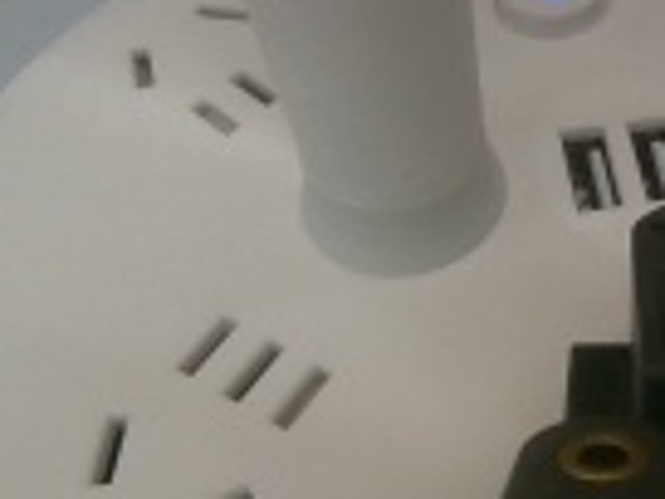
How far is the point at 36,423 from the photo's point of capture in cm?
12.3

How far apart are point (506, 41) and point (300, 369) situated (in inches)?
2.19

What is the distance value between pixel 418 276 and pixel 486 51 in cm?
3.8

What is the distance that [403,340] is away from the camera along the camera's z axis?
0.392 ft

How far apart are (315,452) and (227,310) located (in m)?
0.021

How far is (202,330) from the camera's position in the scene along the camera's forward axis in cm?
12.5

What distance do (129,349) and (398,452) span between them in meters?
0.033

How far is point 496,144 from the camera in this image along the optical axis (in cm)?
13.5

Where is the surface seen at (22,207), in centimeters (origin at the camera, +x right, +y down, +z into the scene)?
(-3.6, -0.5, 14.1)

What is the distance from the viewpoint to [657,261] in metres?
0.090

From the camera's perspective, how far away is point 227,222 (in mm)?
134

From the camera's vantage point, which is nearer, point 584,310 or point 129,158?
point 584,310

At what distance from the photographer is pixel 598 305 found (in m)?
0.117

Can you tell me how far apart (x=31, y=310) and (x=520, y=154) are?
0.059 metres

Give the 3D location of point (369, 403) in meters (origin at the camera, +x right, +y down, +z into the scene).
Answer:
(0.004, 0.016, 0.116)

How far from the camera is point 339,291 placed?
0.410 feet

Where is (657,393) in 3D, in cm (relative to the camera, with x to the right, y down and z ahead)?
(2.3, 1.1, 7.4)

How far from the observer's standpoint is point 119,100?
0.149 metres

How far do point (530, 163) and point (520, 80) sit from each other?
15 mm
